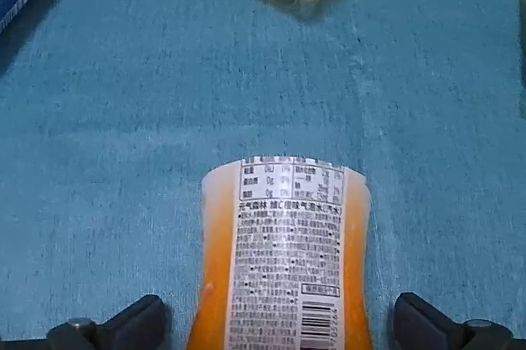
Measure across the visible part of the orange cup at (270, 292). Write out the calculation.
Physical size ≈ 4.7 cm
Edges: (199, 292), (363, 292)
Apparent size = 363 - 199 = 164 px
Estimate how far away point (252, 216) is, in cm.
12.5
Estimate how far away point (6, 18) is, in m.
0.181
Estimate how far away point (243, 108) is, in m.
0.195
